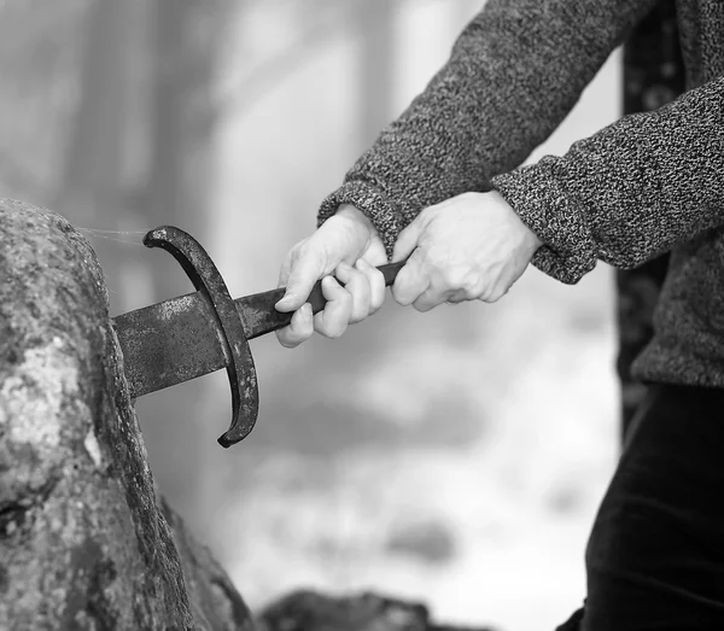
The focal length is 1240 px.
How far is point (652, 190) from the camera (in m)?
0.99
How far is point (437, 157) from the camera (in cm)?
111.7
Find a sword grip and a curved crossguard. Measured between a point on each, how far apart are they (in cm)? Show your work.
Sword grip: pixel (275, 319), depth ≈ 97.1 cm
Curved crossguard: pixel (223, 325), depth ≈ 90.1 cm
Difference in the image plane ≈ 3.3 cm
Depth difference = 97.1 - 90.1 = 7.0 cm
Total distance = √(difference in the image plane² + depth difference²) = √(3.3² + 7.0²) = 7.7 cm
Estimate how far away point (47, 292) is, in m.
0.81
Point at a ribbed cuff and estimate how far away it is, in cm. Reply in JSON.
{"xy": [550, 221], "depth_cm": 100.0}
